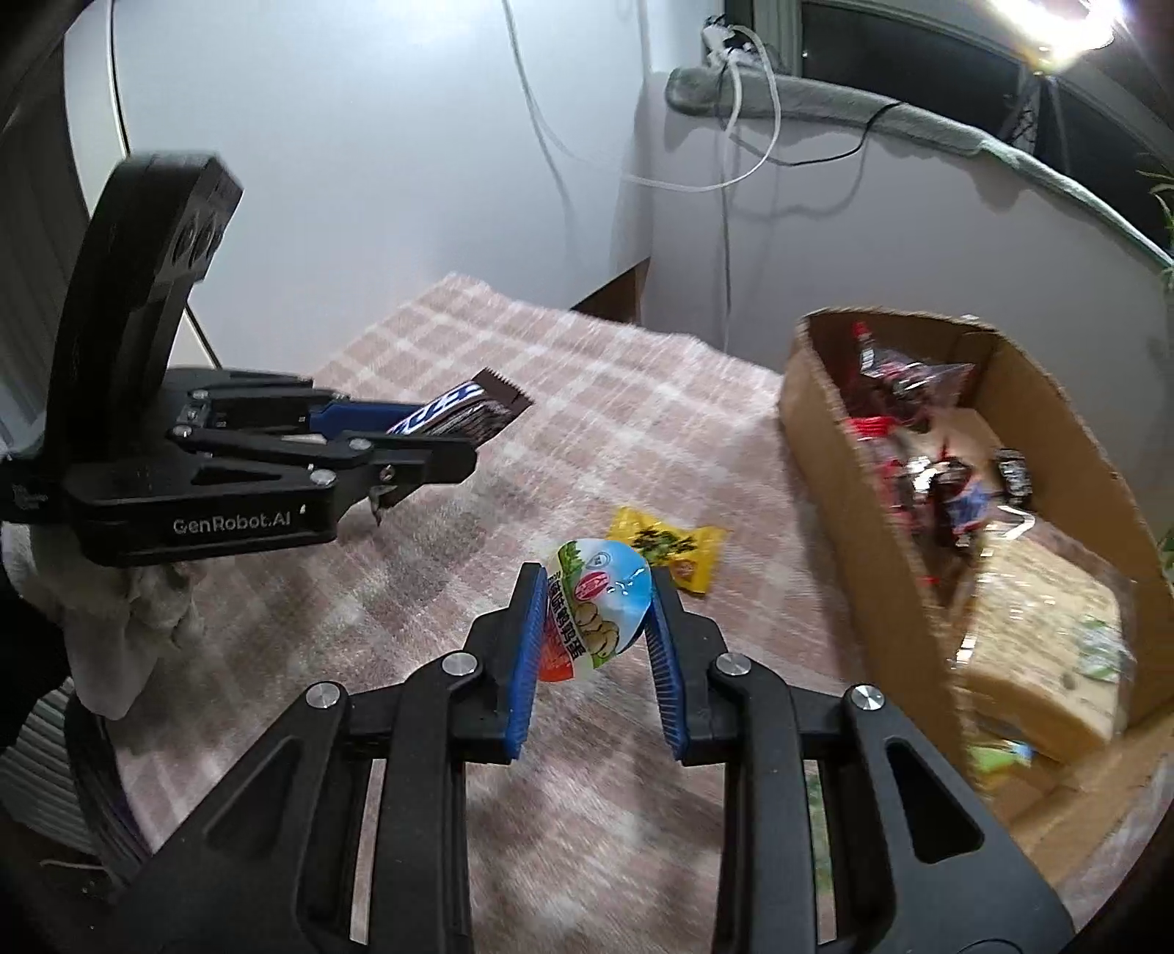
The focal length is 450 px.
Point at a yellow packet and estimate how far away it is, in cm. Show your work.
Pixel: (690, 555)
Endpoints: (610, 528), (715, 563)
Size in the image = √((715 - 610)² + (563 - 528)²) = 111 px
Real size ≈ 4.6 cm
Distance from the camera = focal length · real size / size in the image = 450 · 4.6 / 111 = 18.6 cm
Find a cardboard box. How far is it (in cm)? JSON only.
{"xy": [902, 627], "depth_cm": 10.9}
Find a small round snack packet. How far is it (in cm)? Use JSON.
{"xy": [601, 584], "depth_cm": 10.9}
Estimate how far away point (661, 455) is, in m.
0.223
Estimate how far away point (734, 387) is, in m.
0.254
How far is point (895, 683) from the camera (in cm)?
11.3
